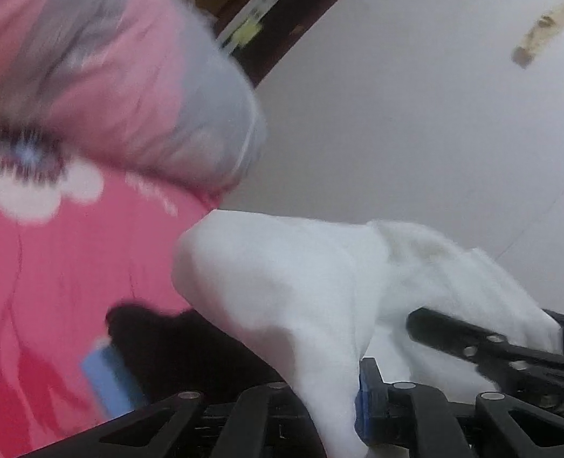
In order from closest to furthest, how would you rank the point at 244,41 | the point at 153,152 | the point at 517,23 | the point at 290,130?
the point at 153,152 < the point at 517,23 < the point at 290,130 < the point at 244,41

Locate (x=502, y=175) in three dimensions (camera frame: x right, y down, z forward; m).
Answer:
(0.621, -0.168, 1.033)

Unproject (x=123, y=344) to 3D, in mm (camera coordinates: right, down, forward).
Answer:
(-70, 47, 162)

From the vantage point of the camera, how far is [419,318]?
16.4cm

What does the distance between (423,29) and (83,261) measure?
1361 mm

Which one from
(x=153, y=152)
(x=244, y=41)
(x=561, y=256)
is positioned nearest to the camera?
(x=153, y=152)

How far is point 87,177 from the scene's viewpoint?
48.7 cm

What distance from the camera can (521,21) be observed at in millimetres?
1055

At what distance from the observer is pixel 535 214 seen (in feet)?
3.14

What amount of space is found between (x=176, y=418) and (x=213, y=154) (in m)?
0.59

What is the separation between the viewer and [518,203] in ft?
3.25

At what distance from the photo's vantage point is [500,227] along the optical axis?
1.01 metres

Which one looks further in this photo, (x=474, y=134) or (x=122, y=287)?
(x=474, y=134)

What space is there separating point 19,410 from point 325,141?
4.366 ft

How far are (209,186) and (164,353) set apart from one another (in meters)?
0.55

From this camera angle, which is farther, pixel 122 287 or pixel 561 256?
pixel 561 256

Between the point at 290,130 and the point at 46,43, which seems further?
the point at 290,130

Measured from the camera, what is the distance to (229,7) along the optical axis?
212.3 cm

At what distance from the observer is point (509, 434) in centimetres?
6.3

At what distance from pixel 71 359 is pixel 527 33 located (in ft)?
4.69

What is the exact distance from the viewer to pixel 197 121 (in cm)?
59.6

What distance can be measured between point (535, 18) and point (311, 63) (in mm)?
881

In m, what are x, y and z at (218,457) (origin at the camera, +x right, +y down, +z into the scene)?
(-0.013, 0.041, 0.065)
